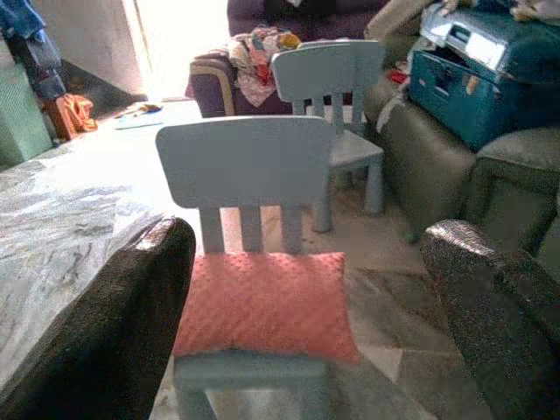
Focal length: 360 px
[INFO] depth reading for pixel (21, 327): 44 inches
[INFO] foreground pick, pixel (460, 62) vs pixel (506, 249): Pixel (506, 249)
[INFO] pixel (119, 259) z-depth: 3 inches
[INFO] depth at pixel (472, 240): 3 inches
